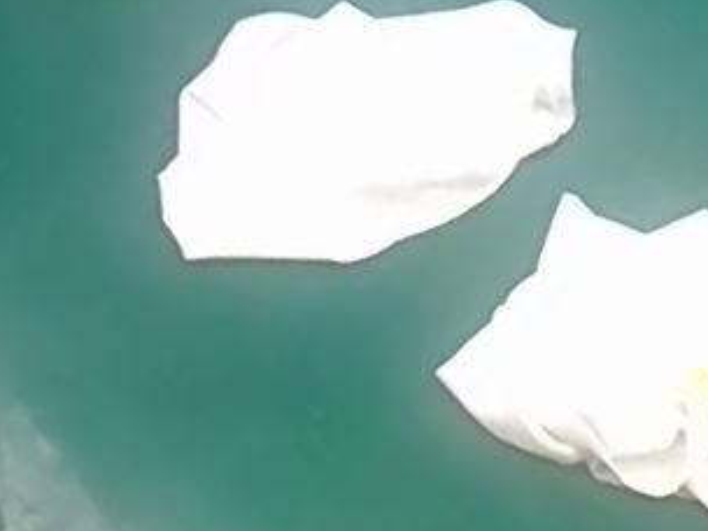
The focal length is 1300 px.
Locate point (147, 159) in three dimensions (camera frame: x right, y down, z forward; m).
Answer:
(-0.061, -0.031, 0.381)

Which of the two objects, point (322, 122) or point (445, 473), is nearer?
point (445, 473)

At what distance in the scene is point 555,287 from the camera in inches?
13.95

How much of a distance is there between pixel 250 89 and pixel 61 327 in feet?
0.288

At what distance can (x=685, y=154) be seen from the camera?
1.273ft

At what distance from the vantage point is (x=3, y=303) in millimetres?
359

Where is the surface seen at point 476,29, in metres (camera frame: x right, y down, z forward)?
(0.037, -0.072, 0.392)

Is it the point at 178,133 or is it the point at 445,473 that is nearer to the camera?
the point at 445,473

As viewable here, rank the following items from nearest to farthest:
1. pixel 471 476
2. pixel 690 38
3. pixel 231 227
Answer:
1. pixel 471 476
2. pixel 231 227
3. pixel 690 38

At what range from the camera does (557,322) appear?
0.347 metres

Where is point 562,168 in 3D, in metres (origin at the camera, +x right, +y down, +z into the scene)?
(0.061, -0.028, 0.379)

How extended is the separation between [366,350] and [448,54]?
0.096 meters

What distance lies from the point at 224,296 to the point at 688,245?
128 mm

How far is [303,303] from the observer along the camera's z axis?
359mm

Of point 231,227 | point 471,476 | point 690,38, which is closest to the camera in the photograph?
point 471,476

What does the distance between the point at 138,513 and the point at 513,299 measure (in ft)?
0.377

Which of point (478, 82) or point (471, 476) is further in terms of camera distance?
point (478, 82)

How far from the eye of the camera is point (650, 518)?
1.073ft

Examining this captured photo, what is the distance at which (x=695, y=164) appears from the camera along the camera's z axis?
0.386m

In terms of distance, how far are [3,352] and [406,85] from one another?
13.8 centimetres

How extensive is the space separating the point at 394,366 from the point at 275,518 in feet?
0.168

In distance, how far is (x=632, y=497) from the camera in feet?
1.077

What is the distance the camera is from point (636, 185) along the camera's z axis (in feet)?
1.242
